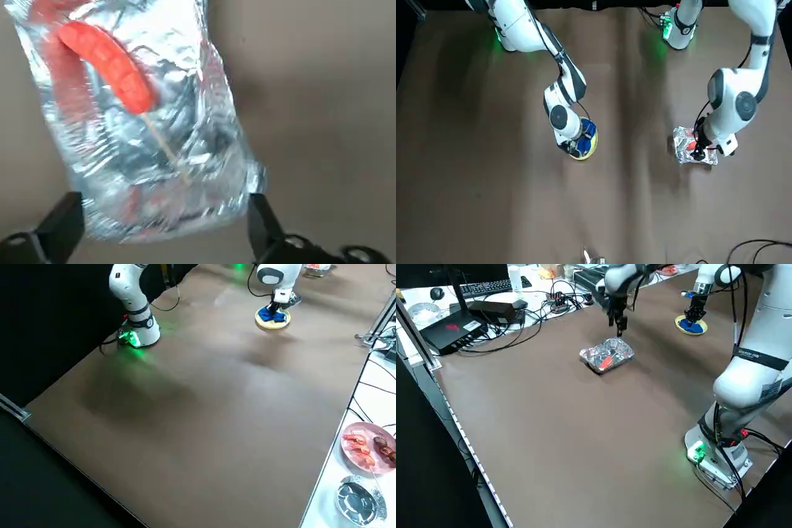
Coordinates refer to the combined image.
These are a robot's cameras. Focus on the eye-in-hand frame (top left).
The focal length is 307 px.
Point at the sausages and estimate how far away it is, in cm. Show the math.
Pixel: (107, 64)
Edge pixels: (118, 98), (144, 73)
Apparent span = √((144 − 118)² + (98 − 73)²) = 36 px
True span ≈ 3.0 cm
Depth = focal length × true span ÷ apparent span = 307 × 3.0 ÷ 36 = 25.6 cm
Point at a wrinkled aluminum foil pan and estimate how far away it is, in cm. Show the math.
Pixel: (190, 166)
Edge pixels: (47, 122), (222, 63)
Apparent span = √((222 − 47)² + (122 − 63)²) = 185 px
True span ≈ 14.8 cm
Depth = focal length × true span ÷ apparent span = 307 × 14.8 ÷ 185 = 24.6 cm
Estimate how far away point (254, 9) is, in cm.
25.9
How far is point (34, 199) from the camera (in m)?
0.303
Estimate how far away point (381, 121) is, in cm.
27.2
